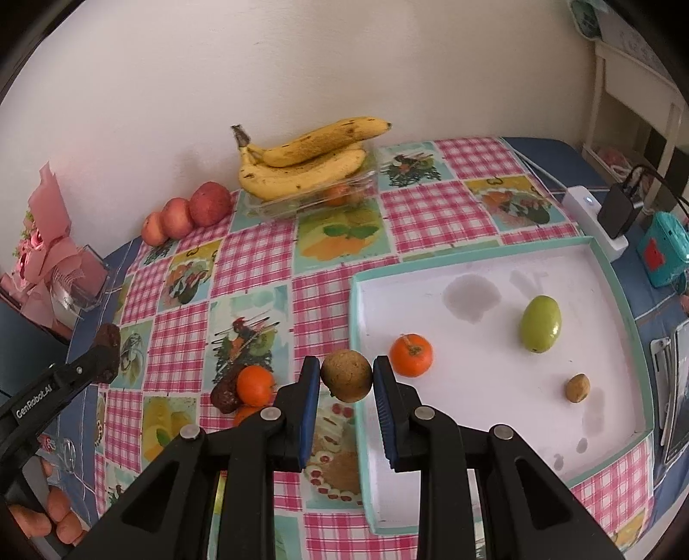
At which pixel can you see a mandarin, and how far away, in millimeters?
(411,355), 194 millimeters

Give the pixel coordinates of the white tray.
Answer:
[473, 474]

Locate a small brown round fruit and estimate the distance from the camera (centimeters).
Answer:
[346,376], 11.4 centimeters

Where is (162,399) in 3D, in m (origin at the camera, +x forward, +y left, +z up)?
(0.262, 0.233, -0.134)

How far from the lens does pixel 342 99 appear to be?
332 mm

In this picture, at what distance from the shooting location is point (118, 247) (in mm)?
521

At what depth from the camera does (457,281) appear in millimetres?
244

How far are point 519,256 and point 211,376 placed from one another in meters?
0.358

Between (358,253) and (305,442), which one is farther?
(358,253)

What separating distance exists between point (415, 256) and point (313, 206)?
0.543ft

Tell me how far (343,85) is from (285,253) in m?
0.282

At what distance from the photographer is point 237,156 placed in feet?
1.305

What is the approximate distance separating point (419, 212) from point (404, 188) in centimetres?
6.1

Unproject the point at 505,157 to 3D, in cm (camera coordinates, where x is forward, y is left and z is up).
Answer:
(32.7, -26.4, 22.5)

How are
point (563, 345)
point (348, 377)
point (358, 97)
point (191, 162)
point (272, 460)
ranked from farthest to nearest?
point (191, 162)
point (358, 97)
point (563, 345)
point (348, 377)
point (272, 460)

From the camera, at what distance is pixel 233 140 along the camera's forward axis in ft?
1.220

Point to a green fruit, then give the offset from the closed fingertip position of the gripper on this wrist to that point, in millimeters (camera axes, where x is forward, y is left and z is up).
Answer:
(541, 323), offset (41, -160, 14)

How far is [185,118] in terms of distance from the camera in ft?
1.040

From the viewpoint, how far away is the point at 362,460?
16.6 centimetres

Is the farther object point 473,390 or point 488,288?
point 488,288

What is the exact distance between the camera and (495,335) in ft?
0.686

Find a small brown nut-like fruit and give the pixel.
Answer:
(577, 387)

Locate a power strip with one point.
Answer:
(592, 221)
